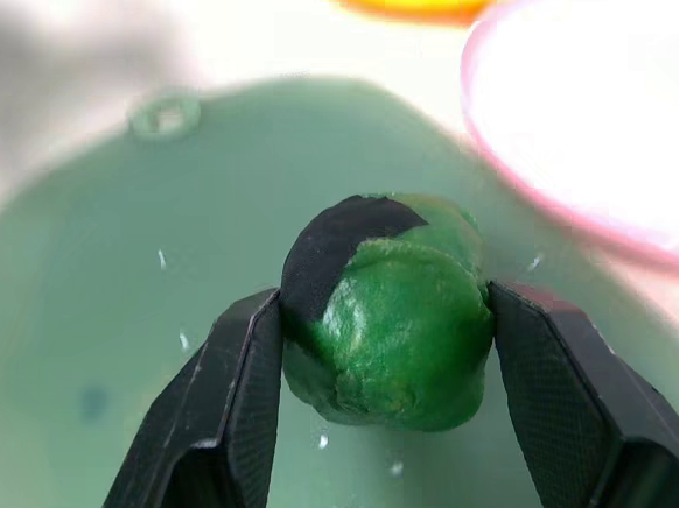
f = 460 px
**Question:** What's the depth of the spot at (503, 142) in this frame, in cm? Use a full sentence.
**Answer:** The spot at (503, 142) appears at a camera distance of 20.3 cm.

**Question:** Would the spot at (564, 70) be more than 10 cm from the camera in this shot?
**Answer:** Yes.

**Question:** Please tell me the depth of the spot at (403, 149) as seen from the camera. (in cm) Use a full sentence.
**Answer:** From the viewpoint of this photo, the spot at (403, 149) is 20.9 cm away.

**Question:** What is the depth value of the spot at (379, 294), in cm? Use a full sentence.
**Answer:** Relative to the camera, the spot at (379, 294) sits at a depth of 8.5 cm.

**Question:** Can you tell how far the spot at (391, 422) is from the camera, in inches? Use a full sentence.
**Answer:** From where the picture was taken, the spot at (391, 422) is about 3.5 in away.

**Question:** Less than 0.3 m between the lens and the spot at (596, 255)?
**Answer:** Yes.

